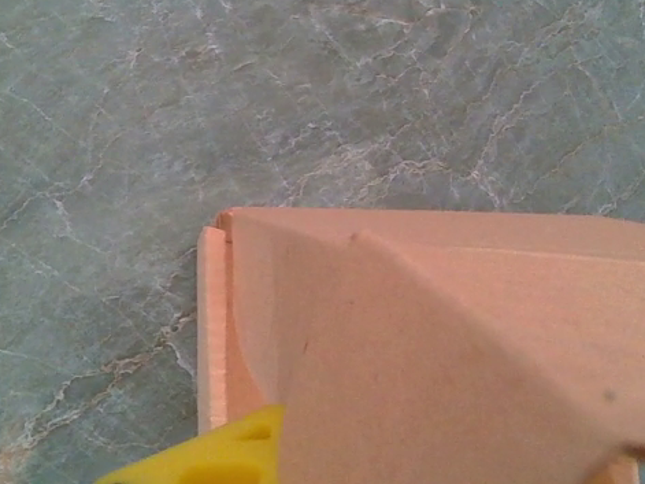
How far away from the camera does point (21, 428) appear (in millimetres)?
167

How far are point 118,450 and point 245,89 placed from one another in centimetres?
13.7

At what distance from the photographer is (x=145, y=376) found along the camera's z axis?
182mm

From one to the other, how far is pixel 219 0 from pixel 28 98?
82mm

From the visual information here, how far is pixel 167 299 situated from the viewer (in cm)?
18.8

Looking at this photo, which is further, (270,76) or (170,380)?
(270,76)

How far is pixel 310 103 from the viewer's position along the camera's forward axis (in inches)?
8.49

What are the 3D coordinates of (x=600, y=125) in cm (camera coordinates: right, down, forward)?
(13.6, -5.7, 27.0)

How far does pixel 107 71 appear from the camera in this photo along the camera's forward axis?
0.619ft

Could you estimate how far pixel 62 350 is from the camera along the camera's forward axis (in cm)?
17.4

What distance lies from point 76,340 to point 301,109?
4.72 inches

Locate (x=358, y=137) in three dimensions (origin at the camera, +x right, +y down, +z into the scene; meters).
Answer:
(0.014, -0.043, 0.222)

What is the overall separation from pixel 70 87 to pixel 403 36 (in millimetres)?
140

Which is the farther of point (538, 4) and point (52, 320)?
point (538, 4)

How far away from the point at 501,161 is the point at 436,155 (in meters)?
0.034

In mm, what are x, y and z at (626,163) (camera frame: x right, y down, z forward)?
(150, -39, 273)

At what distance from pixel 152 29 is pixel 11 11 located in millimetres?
49

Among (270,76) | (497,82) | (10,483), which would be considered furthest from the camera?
(497,82)

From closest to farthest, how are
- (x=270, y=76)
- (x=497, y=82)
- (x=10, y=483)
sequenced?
1. (x=10, y=483)
2. (x=270, y=76)
3. (x=497, y=82)

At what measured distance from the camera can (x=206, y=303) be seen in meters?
0.183

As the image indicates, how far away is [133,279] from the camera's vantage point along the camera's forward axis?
184 mm

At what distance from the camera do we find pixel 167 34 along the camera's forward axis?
0.650 ft

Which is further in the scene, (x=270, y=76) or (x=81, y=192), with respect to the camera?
(x=270, y=76)
